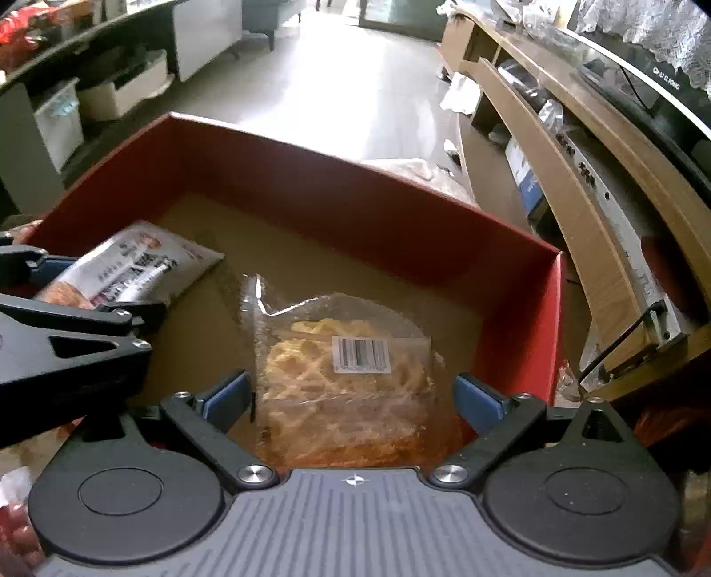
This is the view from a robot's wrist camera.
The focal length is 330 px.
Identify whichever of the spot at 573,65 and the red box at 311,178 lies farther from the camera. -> The spot at 573,65
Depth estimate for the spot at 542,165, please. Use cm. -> Approximately 34.4 cm
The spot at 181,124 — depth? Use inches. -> Approximately 7.2 in
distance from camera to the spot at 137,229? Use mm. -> Approximately 168 mm
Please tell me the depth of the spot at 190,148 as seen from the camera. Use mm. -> Approximately 196 mm
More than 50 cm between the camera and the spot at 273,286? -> Nope
